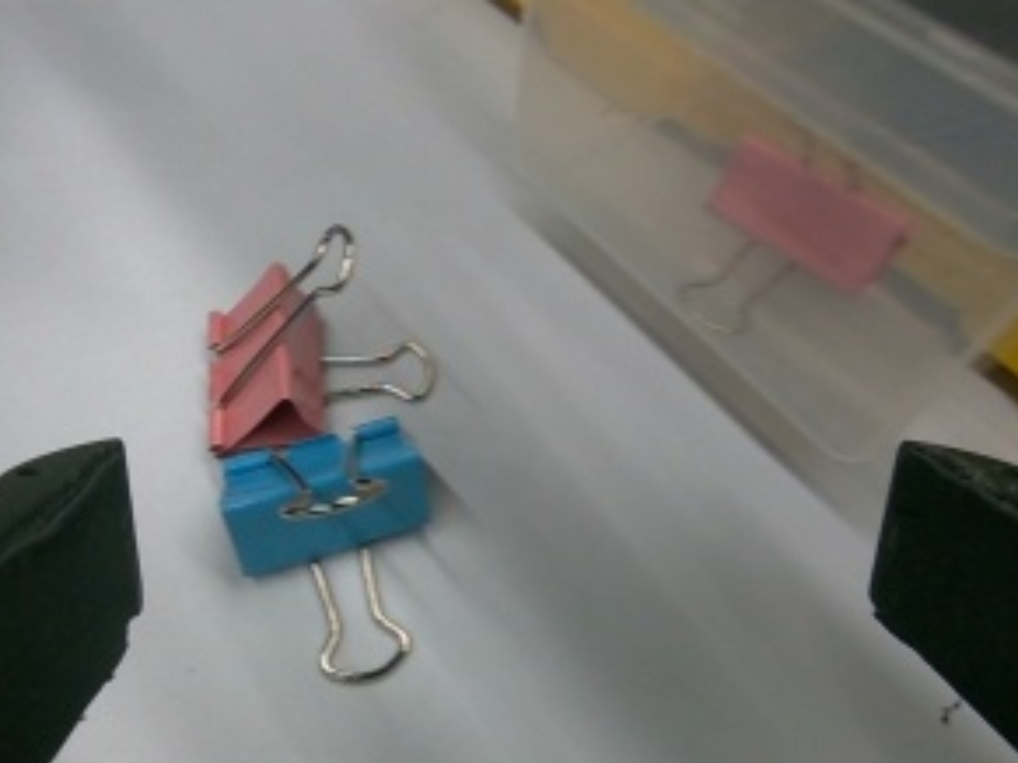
End to end, the blue clip at <320, 498> spans about 0.040 m.
A ruler laid along the pink clip at <792, 211> would read about 0.033 m.
The true width of the blue clip at <320, 498> is 0.025 m.
